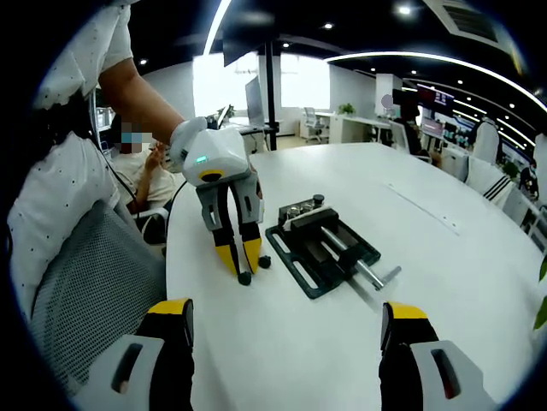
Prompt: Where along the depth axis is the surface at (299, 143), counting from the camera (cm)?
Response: Close to 405.7 cm.

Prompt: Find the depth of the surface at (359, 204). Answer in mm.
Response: I'd estimate 399 mm.

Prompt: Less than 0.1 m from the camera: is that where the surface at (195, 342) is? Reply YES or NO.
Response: NO

